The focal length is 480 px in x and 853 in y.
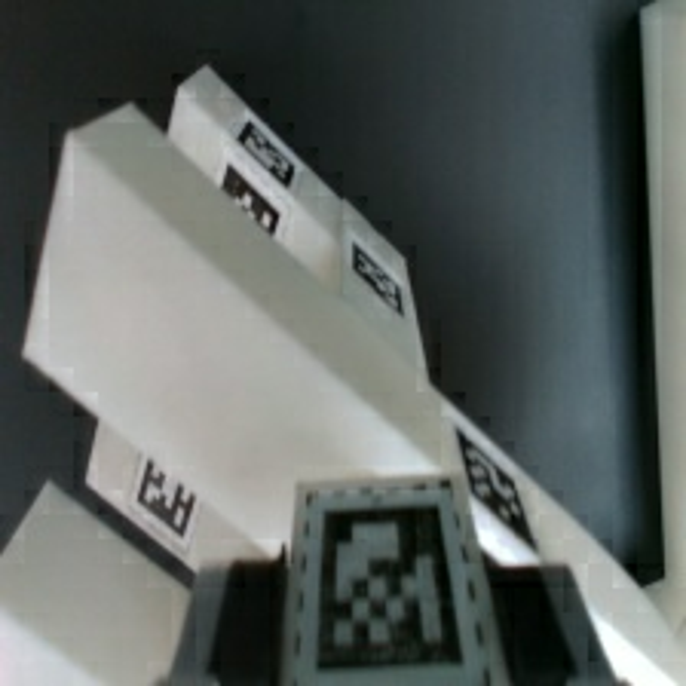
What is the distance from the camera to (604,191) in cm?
19.9

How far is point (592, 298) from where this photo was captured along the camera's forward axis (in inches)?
8.19

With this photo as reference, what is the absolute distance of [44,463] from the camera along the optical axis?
0.733ft

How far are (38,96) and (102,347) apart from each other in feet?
0.409

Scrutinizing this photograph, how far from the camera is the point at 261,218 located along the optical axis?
169 millimetres

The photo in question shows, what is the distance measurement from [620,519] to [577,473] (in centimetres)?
2.6

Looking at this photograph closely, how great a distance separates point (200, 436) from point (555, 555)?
0.272 ft

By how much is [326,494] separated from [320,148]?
125mm

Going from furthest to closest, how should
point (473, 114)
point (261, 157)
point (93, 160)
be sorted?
point (473, 114) > point (261, 157) > point (93, 160)

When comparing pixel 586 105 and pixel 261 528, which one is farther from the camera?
pixel 586 105

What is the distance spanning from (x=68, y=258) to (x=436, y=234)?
0.460ft

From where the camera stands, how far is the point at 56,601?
0.419ft

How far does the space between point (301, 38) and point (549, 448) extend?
0.488 ft

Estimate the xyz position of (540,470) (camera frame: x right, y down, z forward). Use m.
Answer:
(0.089, 0.035, 0.224)

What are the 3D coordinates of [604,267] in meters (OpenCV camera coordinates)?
(0.109, -0.016, 0.205)

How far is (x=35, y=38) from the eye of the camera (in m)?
0.186

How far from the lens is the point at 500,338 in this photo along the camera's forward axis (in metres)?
0.211

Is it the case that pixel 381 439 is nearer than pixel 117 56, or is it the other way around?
pixel 381 439

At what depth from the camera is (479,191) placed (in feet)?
0.652

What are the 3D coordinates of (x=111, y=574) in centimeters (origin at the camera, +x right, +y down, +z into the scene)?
(-6.9, 3.9, 14.1)

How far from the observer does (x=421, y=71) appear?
0.621 feet

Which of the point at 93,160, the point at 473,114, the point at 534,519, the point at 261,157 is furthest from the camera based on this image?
the point at 473,114
